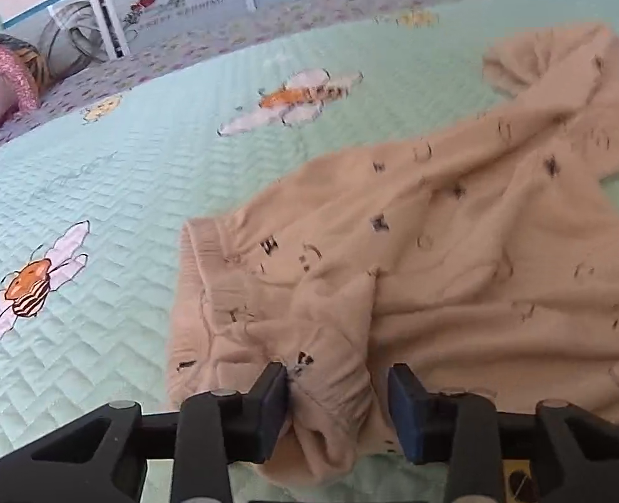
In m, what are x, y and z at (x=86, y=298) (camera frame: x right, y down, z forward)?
(-0.152, 0.031, 0.291)

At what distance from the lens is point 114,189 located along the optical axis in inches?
16.73

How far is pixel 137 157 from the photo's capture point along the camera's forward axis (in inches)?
18.80

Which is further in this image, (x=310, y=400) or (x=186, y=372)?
(x=186, y=372)

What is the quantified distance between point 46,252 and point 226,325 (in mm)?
266

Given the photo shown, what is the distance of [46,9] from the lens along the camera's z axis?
1.877m

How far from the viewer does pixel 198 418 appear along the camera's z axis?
91mm

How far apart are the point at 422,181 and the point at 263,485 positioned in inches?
7.08

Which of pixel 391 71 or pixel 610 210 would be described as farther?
pixel 391 71

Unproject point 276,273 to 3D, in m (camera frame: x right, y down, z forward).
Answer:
(-0.016, 0.011, 0.225)

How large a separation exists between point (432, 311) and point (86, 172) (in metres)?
0.467

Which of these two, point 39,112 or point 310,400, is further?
point 39,112

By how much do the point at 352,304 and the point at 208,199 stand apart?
21.5 cm

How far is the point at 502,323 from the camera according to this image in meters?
0.164

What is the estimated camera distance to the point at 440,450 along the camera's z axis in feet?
0.309

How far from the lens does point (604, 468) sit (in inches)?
2.36

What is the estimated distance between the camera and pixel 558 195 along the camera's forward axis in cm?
21.9
